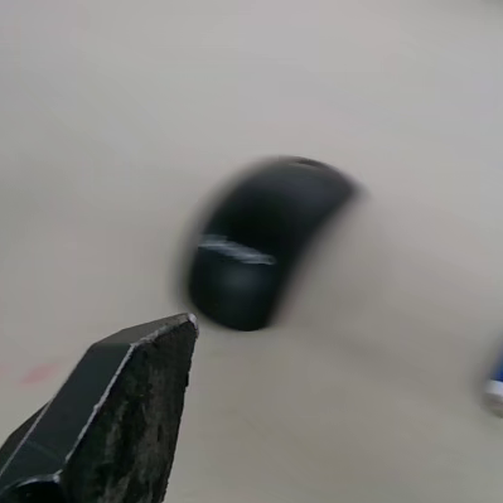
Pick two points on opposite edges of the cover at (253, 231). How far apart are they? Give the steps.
Real size ≈ 4.9 cm
Opposite edges: (214, 206), (299, 261)
Size in the image = √((299 - 214)² + (261 - 206)²) = 101 px
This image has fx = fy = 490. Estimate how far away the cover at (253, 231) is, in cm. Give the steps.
Depth = focal length × real size / size in the image = 490 × 4.9 / 101 = 23.8 cm
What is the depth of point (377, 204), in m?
0.271
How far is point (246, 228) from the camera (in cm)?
22.3
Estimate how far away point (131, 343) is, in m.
0.071
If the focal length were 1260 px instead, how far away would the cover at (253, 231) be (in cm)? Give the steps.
Depth = focal length × real size / size in the image = 1260 × 4.9 / 101 = 61.1 cm
